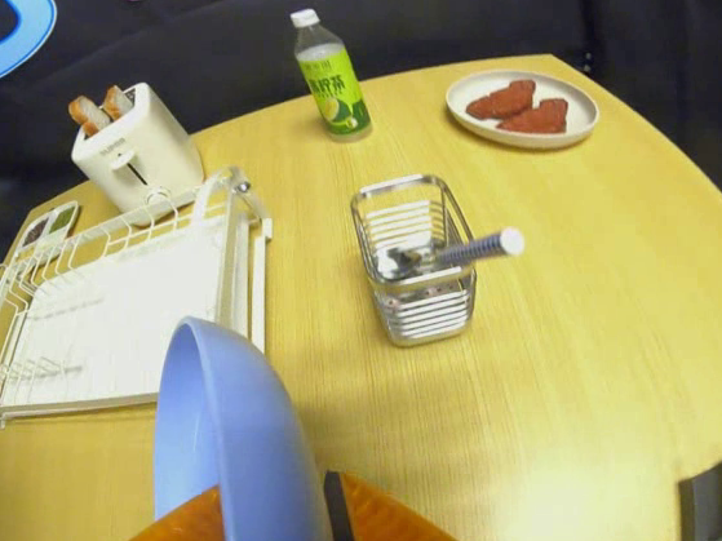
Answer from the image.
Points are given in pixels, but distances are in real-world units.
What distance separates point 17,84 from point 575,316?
0.906 m
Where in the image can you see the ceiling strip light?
can't see any ceiling strip light
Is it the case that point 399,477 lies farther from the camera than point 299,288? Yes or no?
no
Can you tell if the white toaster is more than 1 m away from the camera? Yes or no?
no
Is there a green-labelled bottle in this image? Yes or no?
yes
